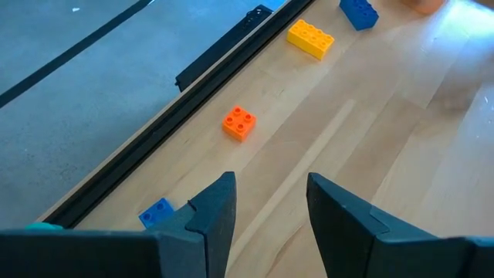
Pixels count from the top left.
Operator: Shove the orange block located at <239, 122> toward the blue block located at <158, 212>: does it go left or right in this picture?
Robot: left
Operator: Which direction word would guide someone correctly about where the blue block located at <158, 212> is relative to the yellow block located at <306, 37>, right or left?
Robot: left
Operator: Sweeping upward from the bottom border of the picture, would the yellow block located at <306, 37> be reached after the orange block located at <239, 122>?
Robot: yes
